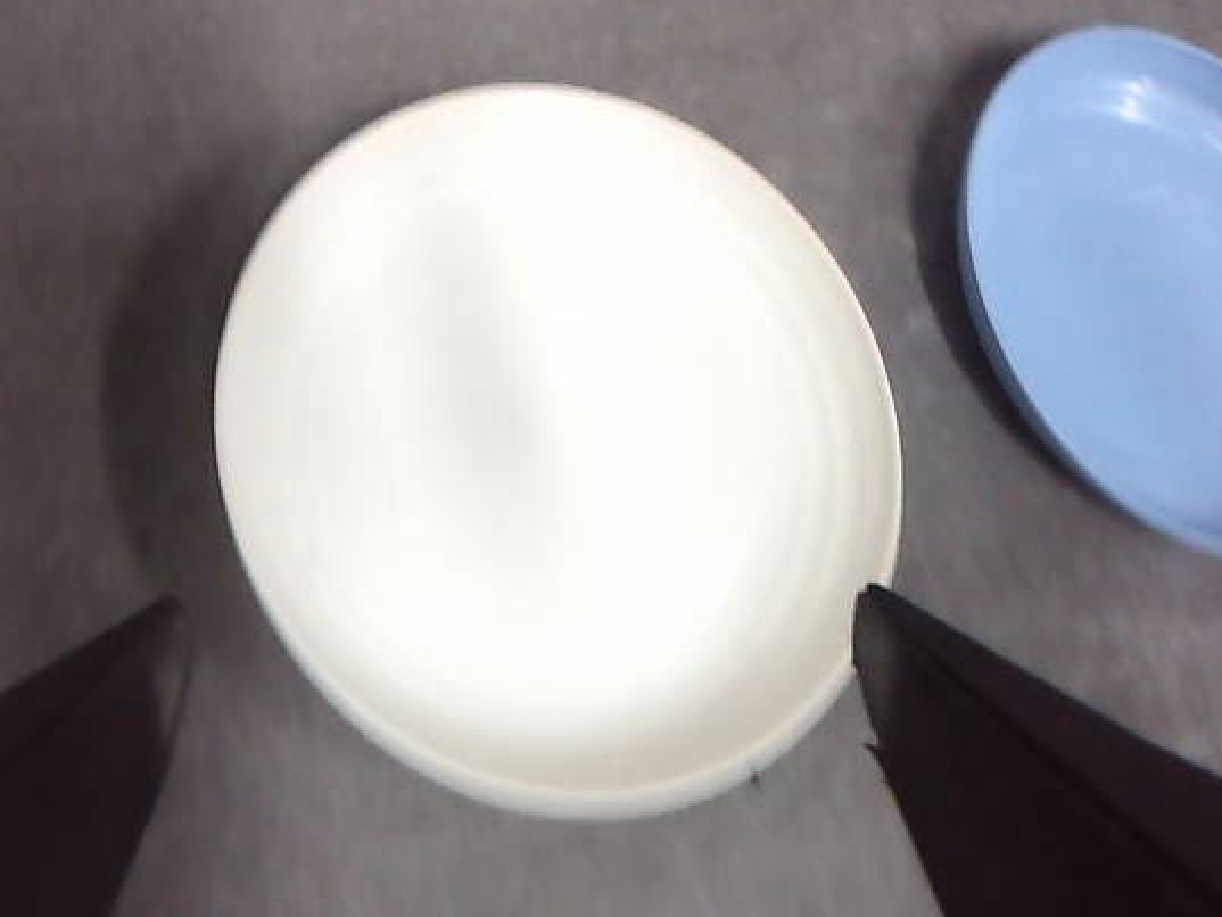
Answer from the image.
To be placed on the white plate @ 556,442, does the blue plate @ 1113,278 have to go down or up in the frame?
down
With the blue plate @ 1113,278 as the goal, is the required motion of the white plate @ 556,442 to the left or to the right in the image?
right
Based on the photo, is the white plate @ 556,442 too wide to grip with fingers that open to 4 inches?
yep
